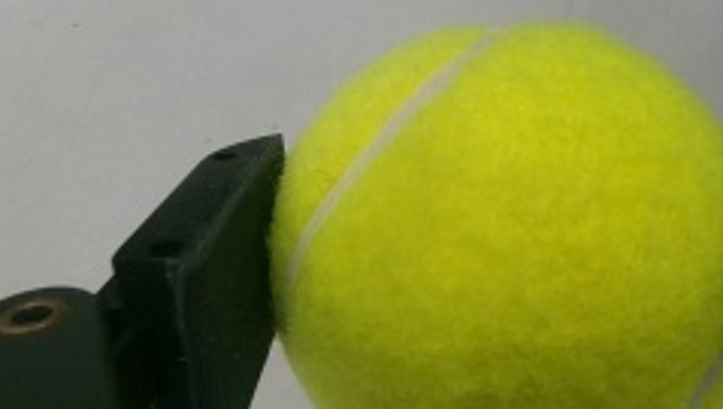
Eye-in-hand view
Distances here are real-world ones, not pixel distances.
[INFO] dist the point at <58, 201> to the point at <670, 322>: 16.8 centimetres
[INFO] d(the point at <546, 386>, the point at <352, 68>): 15.4 centimetres
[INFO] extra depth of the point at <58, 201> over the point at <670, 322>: 12.2 centimetres
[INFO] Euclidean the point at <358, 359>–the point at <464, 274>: 1.8 centimetres
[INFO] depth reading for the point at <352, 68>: 21.0 centimetres
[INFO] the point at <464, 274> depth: 7.3 centimetres
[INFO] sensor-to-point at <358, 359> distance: 8.0 centimetres
